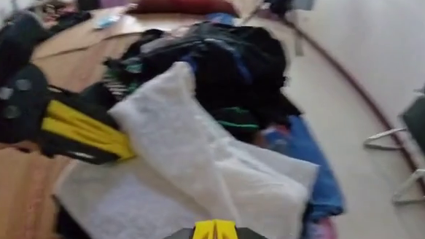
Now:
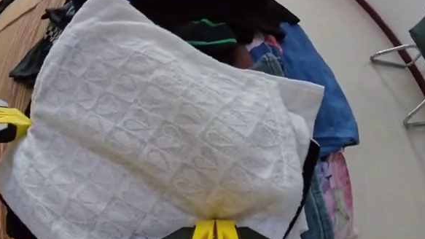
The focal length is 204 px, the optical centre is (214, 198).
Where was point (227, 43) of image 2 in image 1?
[250, 127]
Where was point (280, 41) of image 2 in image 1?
[288, 130]
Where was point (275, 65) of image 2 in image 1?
[283, 148]
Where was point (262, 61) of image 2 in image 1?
[274, 144]
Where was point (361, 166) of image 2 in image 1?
[352, 238]
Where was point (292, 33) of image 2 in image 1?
[298, 124]
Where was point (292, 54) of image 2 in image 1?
[296, 140]
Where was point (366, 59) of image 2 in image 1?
[360, 143]
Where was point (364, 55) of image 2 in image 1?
[358, 140]
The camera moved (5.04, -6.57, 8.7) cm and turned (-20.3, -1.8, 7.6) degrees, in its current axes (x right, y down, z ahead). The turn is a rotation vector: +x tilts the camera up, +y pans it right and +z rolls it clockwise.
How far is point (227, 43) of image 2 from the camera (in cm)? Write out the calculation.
In image 1: (250, 127)
Lens distortion: too large to triangulate
Depth by eye ≈ 34.9 cm
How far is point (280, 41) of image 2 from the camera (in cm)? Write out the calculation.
In image 1: (288, 130)
Lens distortion: too large to triangulate
Depth by eye ≈ 37.9 cm
